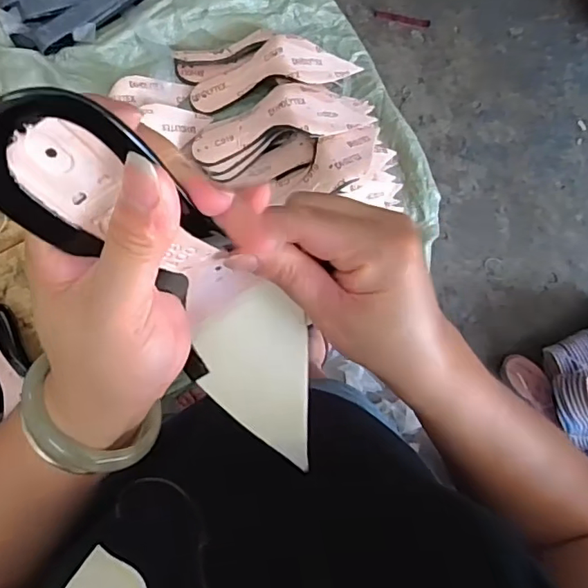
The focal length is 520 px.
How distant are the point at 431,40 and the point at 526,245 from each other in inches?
27.64

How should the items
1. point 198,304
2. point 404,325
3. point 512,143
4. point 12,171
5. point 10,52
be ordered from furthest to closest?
point 512,143 → point 10,52 → point 198,304 → point 404,325 → point 12,171

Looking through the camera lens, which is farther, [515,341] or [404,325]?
[515,341]

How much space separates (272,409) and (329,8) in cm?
70.0

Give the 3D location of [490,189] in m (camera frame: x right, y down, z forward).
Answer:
(0.588, -0.316, 1.588)

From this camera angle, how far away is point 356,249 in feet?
0.756

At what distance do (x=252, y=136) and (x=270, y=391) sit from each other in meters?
0.479

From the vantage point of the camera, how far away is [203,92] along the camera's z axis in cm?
73.6

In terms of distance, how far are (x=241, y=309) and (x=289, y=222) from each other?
0.064 metres

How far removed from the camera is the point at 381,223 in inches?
9.33

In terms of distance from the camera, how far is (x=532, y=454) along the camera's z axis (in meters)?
0.318

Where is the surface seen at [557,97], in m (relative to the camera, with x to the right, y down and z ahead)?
(0.814, -0.615, 1.641)

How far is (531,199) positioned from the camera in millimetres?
1614

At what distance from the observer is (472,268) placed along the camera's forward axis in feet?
5.084

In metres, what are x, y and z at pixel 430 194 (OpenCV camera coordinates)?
(0.202, -0.150, 0.781)

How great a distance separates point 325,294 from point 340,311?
1.1 centimetres

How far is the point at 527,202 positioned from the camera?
5.271ft

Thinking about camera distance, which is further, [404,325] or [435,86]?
[435,86]

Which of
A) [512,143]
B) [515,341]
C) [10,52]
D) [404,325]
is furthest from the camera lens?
[512,143]

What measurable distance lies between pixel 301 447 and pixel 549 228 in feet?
5.002

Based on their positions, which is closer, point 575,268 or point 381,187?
point 381,187

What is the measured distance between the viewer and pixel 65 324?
0.185m

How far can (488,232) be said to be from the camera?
1589 millimetres
